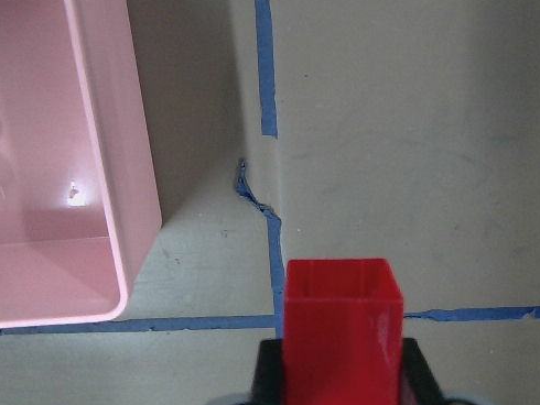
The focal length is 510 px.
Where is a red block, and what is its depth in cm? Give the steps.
Position in the image: (343, 342)
Endpoints: (283, 354), (400, 354)
Apparent size = 400 - 283 = 117 px
True size ≈ 3.0 cm
Depth = focal length · true size / apparent size = 510 · 3.0 / 117 = 13.1 cm
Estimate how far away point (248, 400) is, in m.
0.120
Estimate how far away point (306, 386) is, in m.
0.134
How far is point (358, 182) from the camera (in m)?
0.344
